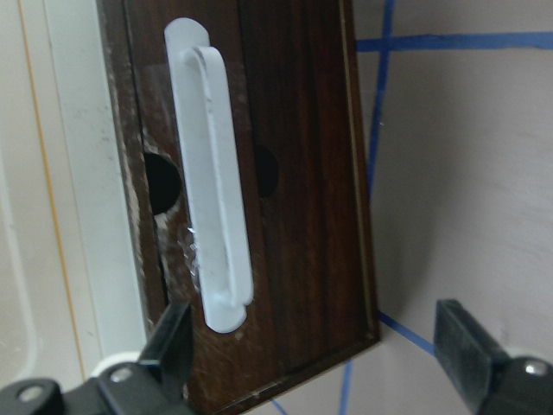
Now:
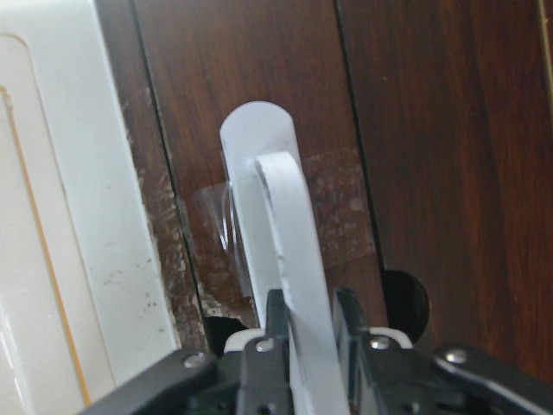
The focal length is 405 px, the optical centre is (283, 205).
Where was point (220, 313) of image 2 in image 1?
[156, 151]
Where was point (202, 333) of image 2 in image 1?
[142, 160]
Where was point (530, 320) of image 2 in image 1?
[331, 190]
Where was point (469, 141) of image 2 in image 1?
[303, 77]
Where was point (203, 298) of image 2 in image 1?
[145, 138]
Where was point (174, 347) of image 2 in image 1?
[119, 170]
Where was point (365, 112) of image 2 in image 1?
[249, 45]
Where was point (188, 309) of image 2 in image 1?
[134, 142]
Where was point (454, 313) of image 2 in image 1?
[292, 178]
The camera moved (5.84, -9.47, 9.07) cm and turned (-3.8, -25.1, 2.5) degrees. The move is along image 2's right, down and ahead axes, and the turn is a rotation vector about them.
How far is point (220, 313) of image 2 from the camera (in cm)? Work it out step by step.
Same point in image 1: (156, 151)
Lens distortion: small
Corrected for the turn = (156, 151) rotated by (3.8, 25.1, -2.5) degrees = (335, 127)
Disparity in y = 127 - 313 = -186 px
Pixels from centre = 127 - 205 = -78 px
Depth = (focal length * move down - pixels from centre * move ahead) / disparity = (405 * (-9.47) - (-78) * 9.07) / (-186) = (-3835.35 - (-707.46)) / (-186) = -3127.89 / (-186) = 16.8 cm
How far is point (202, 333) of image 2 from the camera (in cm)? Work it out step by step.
Same point in image 1: (142, 160)
Lens distortion: small
Corrected for the turn = (142, 160) rotated by (3.8, 25.1, -2.5) degrees = (322, 137)
Disparity in y = 137 - 333 = -196 px
Pixels from centre = 137 - 205 = -68 px
Depth = (focal length * move down - pixels from centre * move ahead) / disparity = (405 * (-9.47) - (-68) * 9.07) / (-196) = (-3835.35 - (-616.76)) / (-196) = -3218.59 / (-196) = 16.4 cm
